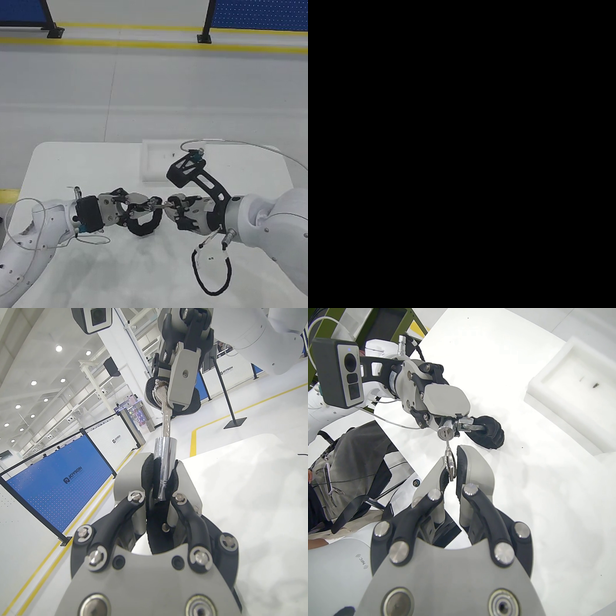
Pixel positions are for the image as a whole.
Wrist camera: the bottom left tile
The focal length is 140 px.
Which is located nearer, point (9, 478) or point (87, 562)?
point (87, 562)

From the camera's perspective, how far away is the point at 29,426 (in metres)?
5.491

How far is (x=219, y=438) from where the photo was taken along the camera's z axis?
2138 mm

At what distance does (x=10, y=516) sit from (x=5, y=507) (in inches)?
4.42

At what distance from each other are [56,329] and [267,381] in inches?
232.25

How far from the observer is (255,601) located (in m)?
0.194

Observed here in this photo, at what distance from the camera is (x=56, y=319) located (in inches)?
135.46

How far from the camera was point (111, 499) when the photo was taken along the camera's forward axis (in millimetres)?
2250

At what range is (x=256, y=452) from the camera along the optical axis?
1.596 feet

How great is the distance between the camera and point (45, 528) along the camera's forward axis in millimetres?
1765

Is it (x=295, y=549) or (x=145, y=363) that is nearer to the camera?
(x=295, y=549)

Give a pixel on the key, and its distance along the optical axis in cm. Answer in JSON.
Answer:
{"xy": [165, 425], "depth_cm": 12.8}

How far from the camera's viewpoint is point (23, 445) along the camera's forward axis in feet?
18.046

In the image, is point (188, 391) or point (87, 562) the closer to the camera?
point (87, 562)

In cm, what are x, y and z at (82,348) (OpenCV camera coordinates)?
(-253.1, -399.6, 466.0)

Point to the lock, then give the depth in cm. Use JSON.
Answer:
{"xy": [163, 448], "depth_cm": 11.8}

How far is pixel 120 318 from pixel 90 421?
368.5 centimetres

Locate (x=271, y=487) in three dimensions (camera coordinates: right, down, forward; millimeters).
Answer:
(300, 65, 349)

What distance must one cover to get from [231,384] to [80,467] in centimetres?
497.1
